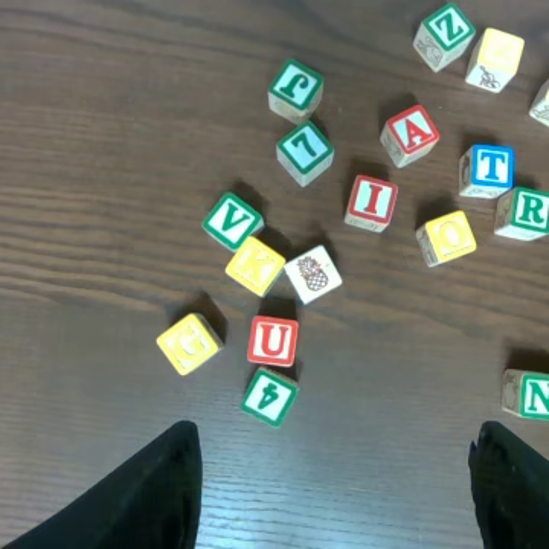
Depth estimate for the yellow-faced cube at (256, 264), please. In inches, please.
Depth: 13.1 inches.
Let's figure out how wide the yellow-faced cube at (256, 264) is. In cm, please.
Approximately 3.1 centimeters.
